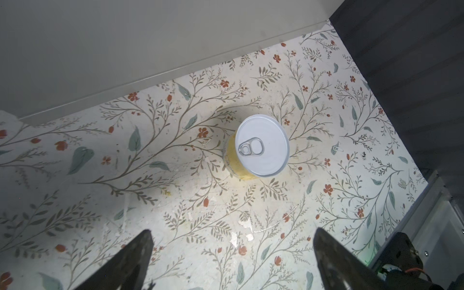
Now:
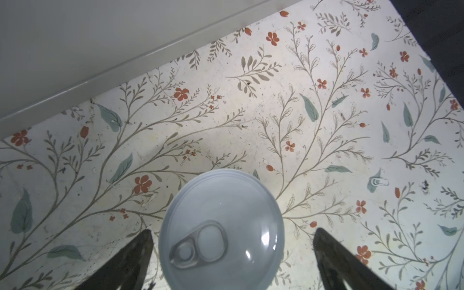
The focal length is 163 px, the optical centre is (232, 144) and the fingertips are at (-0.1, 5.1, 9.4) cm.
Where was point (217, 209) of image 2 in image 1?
[258, 132]
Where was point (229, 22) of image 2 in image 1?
[253, 46]
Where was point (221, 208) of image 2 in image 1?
[260, 131]
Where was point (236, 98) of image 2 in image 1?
[256, 90]
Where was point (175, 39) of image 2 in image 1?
[223, 52]
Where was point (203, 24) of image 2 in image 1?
[241, 45]
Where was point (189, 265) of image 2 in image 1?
[247, 153]
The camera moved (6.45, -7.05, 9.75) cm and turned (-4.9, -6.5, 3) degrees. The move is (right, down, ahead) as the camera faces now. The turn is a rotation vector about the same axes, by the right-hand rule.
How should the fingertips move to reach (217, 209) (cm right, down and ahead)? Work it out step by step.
Match in image 1: (258, 132)
Lens distortion: small
With the camera's turn undone = (258, 132) rotated by (4.9, 6.5, -3) degrees = (277, 115)
Disparity in y = 115 - 209 = -94 px
Pixels from centre = 115 - 144 = -29 px
Depth = (focal length × move down - pixels from centre × move ahead) / disparity = (163 × (-7.05) - (-29) × 9.75) / (-94) = (-1149.15 - (-282.75)) / (-94) = -866.4 / (-94) = 9.2 cm
Right of the camera ≈ -0.8 cm
Down from the camera ≈ 3.4 cm
From the fingertips = (right, down, depth) - fingertips = (-0.8, 3.4, 9.2) - (-0.1, 5.1, 9.4) = (-0.7, -1.7, -0.2) cm
Is that point where the fingertips would close? maybe
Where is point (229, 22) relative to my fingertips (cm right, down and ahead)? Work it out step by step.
Match in image 1: (253, 46)
Lens distortion: small
With the camera's turn undone = (253, 46) rotated by (4.9, 6.5, -3) degrees = (268, 22)
Disparity in x = 268 - 229 = 39 px
Pixels from centre = 268 - 232 = 36 px
Depth = (focal length × move right - pixels from centre × move ahead) / disparity = (163 × 6.45 - 36 × 9.75) / 39 = (1051.35 - 351) / 39 = 700.35 / 39 = 18.0 cm
Right of the camera ≈ -0.3 cm
Down from the camera ≈ -12.7 cm
From the fingertips = (right, down, depth) - fingertips = (-0.3, -12.7, 18.0) - (-0.1, 5.1, 9.4) = (-0.2, -17.8, 8.6) cm
Is that point where the fingertips would close? no
